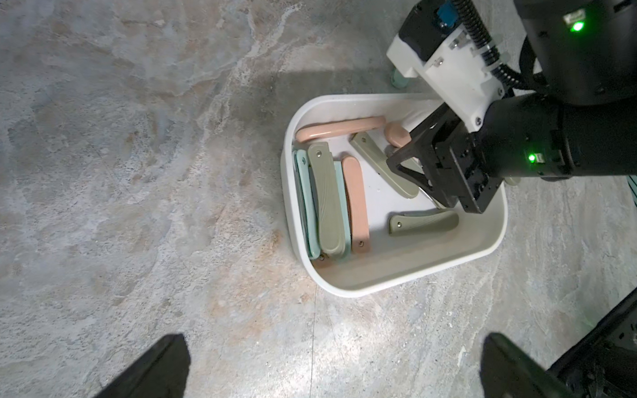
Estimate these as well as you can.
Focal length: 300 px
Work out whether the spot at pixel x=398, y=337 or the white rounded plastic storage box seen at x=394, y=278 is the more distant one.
the spot at pixel x=398, y=337

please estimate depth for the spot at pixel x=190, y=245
~27.0 cm

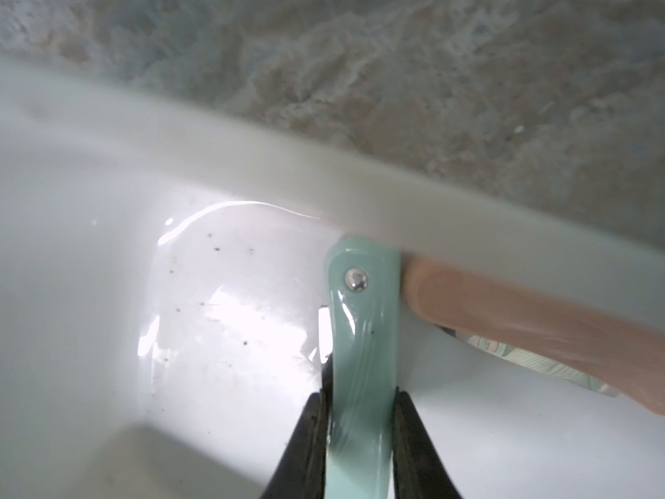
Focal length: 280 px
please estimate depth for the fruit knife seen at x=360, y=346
~8.6 cm

